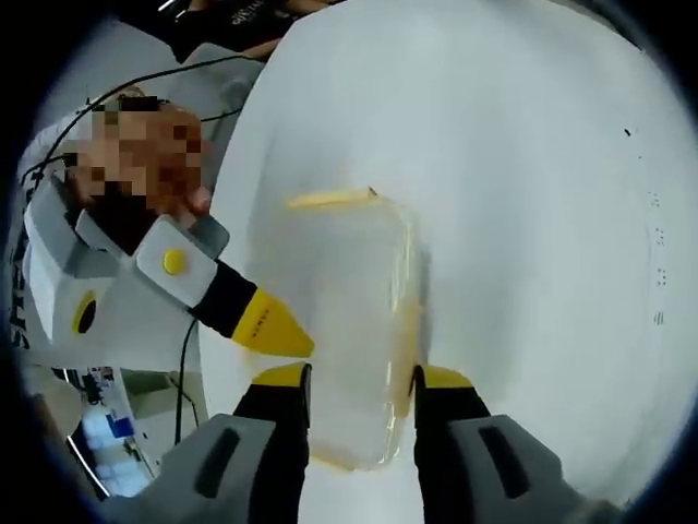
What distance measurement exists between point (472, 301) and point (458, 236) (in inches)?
2.08

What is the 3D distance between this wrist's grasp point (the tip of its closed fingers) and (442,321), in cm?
6.9

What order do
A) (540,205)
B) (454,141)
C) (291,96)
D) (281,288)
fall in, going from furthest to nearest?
(291,96), (281,288), (454,141), (540,205)

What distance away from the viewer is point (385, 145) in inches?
7.88

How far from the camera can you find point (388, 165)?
197mm

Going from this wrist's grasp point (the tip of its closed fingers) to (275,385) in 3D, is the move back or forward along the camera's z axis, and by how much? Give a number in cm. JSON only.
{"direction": "back", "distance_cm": 4.9}

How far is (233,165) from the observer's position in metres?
0.293

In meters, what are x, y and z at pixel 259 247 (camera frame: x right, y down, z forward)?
(-0.114, -0.021, 0.247)

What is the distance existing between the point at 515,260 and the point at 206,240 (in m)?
0.200

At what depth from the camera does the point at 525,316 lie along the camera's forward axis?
143 millimetres

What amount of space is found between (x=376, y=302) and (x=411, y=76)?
0.839 feet

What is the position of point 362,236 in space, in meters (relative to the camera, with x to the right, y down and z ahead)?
(0.004, -0.025, 0.201)

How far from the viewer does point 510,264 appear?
0.499 feet

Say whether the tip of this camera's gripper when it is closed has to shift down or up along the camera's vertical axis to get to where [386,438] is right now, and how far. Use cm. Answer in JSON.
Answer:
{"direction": "down", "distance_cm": 10.8}

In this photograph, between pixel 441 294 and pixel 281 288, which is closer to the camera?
pixel 441 294

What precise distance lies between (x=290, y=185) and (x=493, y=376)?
27.3 centimetres

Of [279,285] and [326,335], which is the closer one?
[326,335]

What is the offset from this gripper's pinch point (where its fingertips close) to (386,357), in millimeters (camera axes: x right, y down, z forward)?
(13, 22, 55)

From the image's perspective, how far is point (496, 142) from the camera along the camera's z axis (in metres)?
0.160

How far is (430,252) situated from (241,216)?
233mm

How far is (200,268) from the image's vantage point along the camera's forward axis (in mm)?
72

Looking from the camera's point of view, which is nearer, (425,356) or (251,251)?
(425,356)

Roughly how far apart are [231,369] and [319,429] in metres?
0.143

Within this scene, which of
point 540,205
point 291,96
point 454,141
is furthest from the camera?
point 291,96

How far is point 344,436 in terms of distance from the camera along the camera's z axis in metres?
0.187

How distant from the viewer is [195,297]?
2.79 inches

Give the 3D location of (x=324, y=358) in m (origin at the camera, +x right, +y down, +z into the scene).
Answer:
(-0.032, 0.088, 0.203)
